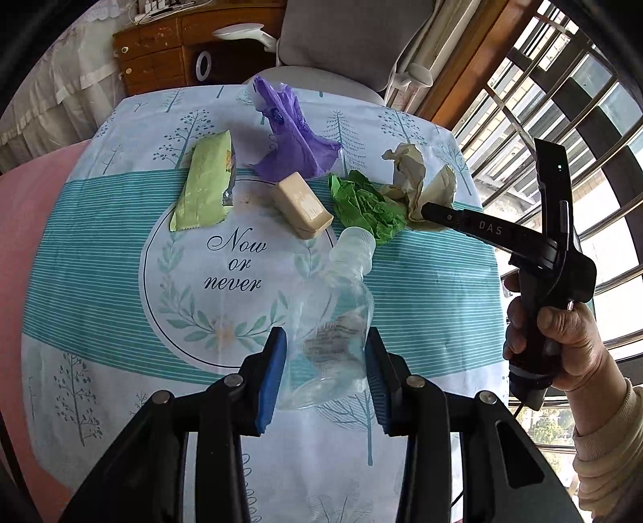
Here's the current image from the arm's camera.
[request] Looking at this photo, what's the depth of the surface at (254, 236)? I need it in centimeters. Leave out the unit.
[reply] 23.2
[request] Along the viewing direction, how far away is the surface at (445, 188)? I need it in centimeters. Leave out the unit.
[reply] 21.0
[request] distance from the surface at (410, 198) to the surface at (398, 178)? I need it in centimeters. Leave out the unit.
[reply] 2.6
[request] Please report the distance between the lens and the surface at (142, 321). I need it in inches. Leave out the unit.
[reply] 7.2
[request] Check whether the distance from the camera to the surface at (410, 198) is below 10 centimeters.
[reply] no
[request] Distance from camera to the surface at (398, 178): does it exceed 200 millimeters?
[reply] yes
